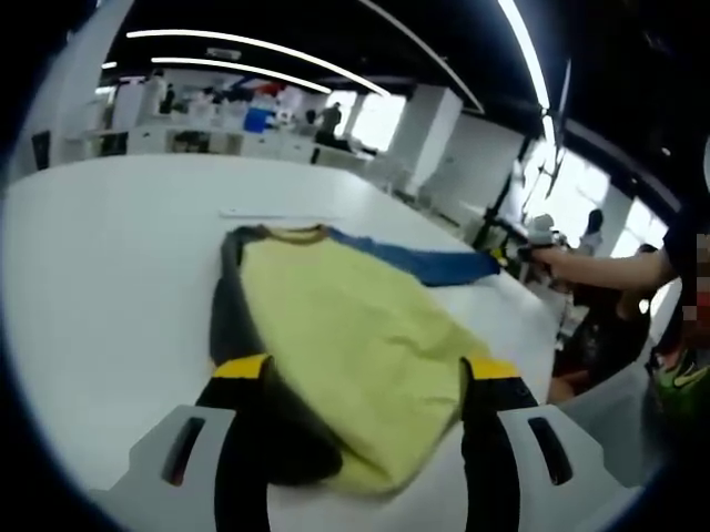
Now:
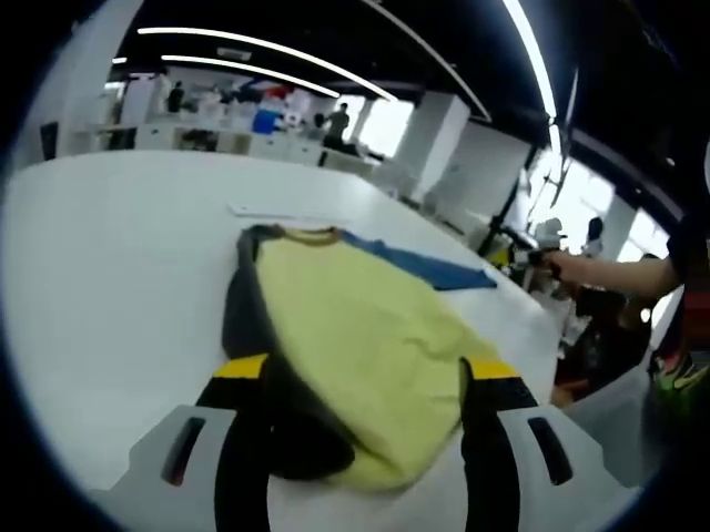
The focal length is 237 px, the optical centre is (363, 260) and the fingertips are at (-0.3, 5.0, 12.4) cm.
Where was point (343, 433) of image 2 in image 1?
[330, 438]
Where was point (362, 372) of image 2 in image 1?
[349, 374]
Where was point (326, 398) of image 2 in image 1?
[312, 402]
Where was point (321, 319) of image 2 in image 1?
[306, 321]
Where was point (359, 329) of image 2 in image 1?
[346, 330]
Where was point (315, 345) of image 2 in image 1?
[300, 347]
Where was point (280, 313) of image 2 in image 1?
[264, 316]
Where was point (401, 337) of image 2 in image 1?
[389, 336]
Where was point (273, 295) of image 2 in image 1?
[257, 298]
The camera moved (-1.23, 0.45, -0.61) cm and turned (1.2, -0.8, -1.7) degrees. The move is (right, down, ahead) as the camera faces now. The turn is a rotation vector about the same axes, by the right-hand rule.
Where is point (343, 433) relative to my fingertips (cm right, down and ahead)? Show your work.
Match in image 1: (330, 438)
Lens distortion: too large to triangulate
Depth ≈ 13.5 cm
Right of the camera ≈ -1.4 cm
Down from the camera ≈ 12.4 cm
From the fingertips = (right, down, depth) − fingertips = (-1.4, 12.4, 13.5) − (-0.3, 5.0, 12.4) = (-1.1, 7.4, 1.1) cm
Between the fingers? no
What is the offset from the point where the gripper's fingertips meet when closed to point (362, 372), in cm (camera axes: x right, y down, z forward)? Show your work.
Match in image 1: (349, 374)
Lens distortion: too large to triangulate
Depth ≈ 20.5 cm
Right of the camera ≈ -0.2 cm
Down from the camera ≈ 10.6 cm
From the fingertips = (right, down, depth) − fingertips = (-0.2, 10.6, 20.5) − (-0.3, 5.0, 12.4) = (0.1, 5.6, 8.1) cm
Between the fingers? no
